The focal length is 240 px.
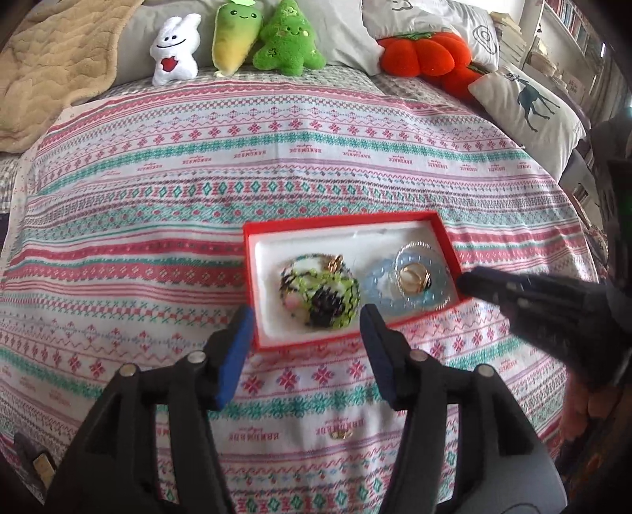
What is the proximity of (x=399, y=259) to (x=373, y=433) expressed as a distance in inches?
5.97

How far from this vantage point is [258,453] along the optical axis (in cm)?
13.6

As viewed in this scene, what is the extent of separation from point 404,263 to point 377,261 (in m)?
0.02

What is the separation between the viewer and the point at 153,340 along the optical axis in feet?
0.53

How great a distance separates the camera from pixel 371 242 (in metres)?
0.21

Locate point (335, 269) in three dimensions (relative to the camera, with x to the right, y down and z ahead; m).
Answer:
(0.024, 0.016, 0.189)

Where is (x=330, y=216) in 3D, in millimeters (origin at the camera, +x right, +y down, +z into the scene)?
(19, -26, 190)

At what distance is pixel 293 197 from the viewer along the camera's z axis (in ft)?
0.81

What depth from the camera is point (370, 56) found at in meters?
0.53

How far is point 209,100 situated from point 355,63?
1.586ft

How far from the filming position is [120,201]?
8.33 inches

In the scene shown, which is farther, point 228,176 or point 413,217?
point 228,176

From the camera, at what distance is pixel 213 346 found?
8.4 centimetres

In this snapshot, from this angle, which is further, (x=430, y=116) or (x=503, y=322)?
(x=430, y=116)

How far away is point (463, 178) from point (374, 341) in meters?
0.36

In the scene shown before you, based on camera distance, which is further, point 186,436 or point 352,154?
point 352,154

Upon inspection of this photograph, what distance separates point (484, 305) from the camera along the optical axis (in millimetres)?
223

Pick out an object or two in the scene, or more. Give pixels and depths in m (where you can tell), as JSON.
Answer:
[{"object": "pale blue bead bracelet", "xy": [375, 277]}, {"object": "orange pumpkin cushion", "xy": [427, 53]}, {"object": "deer pillow", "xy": [529, 103]}, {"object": "beige blanket", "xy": [51, 67]}, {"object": "red box", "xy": [340, 221], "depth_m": 0.196}]
